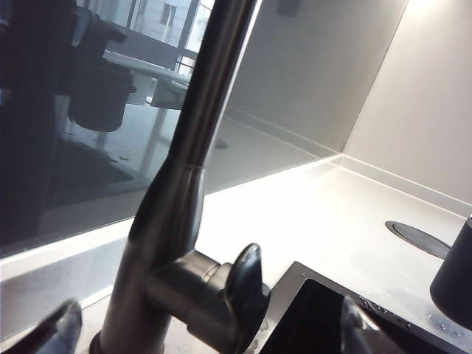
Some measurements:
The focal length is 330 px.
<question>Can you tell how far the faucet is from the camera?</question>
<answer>About 19.1 centimetres.</answer>
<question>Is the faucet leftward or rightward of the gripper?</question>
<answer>Left.</answer>
